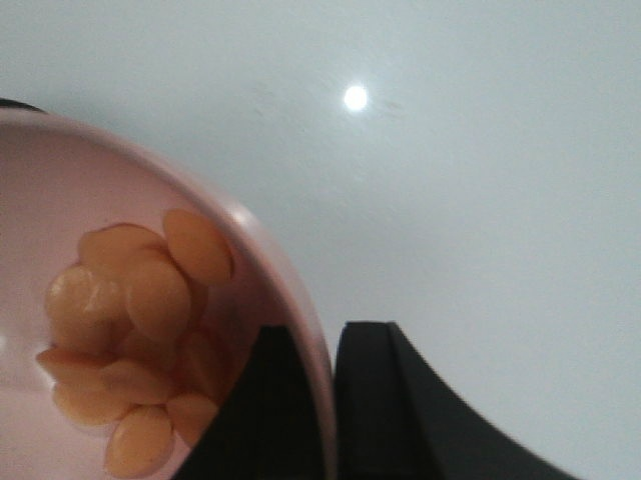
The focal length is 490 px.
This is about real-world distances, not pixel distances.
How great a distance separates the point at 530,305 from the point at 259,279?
217 mm

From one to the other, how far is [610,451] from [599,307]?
80 millimetres

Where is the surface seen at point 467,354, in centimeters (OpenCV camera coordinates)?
(8.9, 7.5, 29.5)

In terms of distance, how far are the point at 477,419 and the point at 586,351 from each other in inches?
9.98

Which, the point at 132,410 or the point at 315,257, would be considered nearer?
the point at 132,410

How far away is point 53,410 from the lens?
0.154 m

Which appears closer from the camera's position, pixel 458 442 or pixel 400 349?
pixel 458 442

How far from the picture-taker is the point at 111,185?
0.135m

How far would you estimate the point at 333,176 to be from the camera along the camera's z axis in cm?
33.0

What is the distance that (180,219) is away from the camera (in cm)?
13.7

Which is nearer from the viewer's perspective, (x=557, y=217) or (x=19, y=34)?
(x=557, y=217)

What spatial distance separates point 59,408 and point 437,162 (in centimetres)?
25.7

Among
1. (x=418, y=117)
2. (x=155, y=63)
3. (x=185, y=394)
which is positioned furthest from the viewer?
(x=155, y=63)

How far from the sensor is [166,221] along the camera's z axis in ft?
0.451

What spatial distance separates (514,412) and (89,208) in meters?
0.254

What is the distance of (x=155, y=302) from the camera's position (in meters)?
0.141

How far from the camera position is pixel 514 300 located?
11.89 inches

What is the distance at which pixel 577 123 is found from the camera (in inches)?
12.98

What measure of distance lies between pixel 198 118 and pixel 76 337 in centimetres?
22.7

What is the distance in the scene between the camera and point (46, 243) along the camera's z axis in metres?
0.144

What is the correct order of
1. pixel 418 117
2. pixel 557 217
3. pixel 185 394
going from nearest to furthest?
pixel 185 394
pixel 557 217
pixel 418 117

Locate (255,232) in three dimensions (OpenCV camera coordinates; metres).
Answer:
(-0.038, 0.002, 0.305)

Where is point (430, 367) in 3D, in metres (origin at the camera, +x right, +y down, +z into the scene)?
(0.022, 0.027, 0.096)
